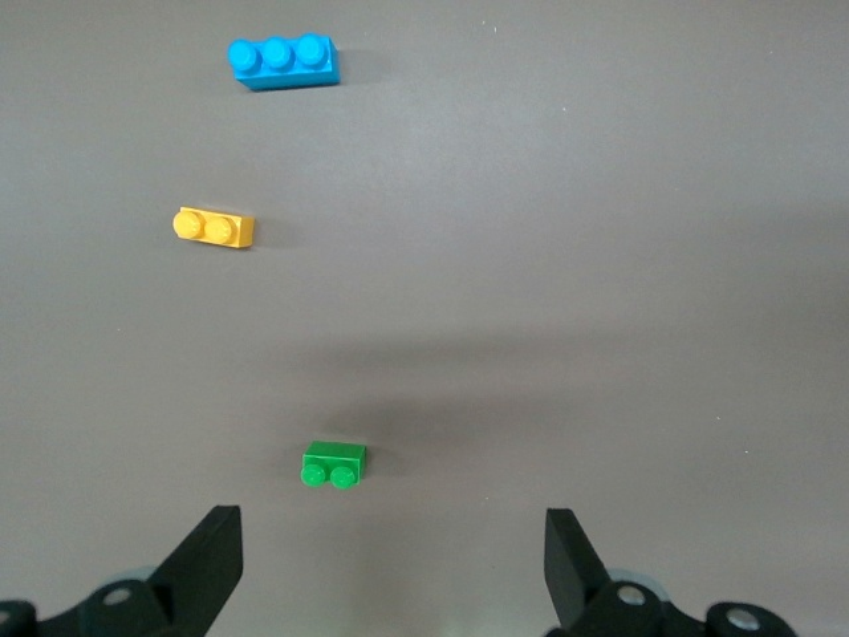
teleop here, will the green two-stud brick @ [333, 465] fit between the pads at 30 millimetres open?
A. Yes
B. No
B
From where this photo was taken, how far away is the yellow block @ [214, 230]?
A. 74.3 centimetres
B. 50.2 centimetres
B
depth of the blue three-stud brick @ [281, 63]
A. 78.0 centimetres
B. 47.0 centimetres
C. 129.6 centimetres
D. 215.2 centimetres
B
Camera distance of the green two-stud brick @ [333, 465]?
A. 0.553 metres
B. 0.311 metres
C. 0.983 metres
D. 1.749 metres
A
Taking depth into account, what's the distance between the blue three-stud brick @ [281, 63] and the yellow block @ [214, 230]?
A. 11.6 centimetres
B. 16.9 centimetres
B
